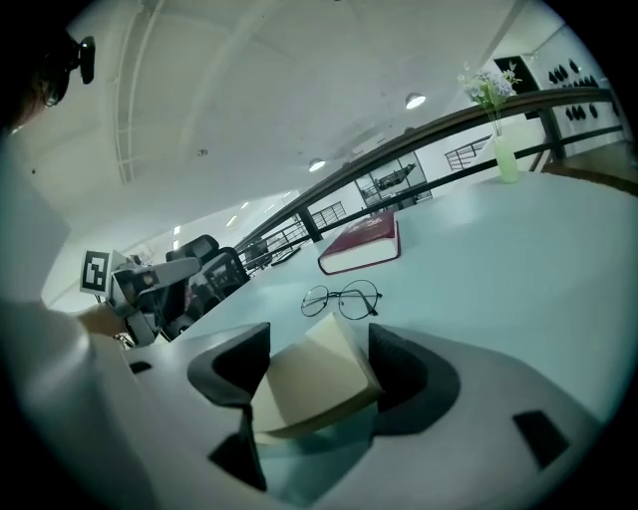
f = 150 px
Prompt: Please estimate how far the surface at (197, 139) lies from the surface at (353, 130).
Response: 442 cm.

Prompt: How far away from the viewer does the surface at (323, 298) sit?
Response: 24 cm.

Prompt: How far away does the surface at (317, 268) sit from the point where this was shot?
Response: 40 cm.

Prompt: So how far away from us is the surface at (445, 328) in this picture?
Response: 9 cm.

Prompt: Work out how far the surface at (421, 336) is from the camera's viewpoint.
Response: 10 cm.

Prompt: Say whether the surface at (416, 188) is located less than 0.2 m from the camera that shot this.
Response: No.

